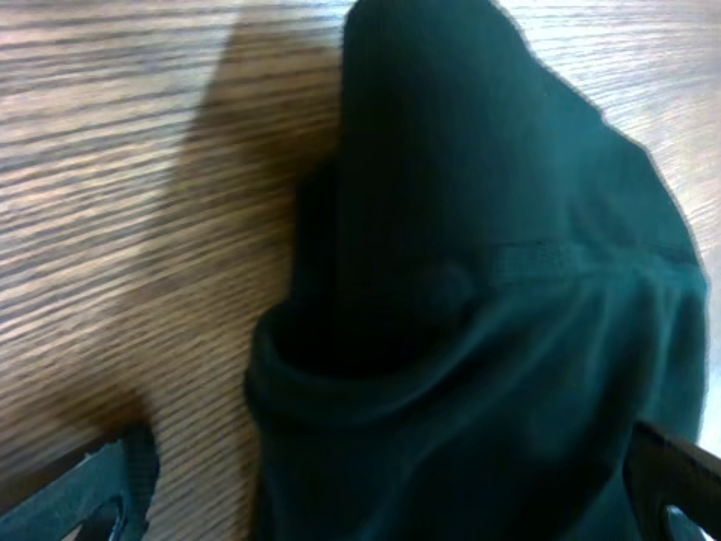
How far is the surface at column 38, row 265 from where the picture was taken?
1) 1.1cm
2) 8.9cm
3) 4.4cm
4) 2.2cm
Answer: 2
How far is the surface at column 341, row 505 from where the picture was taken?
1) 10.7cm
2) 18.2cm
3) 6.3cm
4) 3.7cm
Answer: 1
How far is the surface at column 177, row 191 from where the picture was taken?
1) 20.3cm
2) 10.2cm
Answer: 2
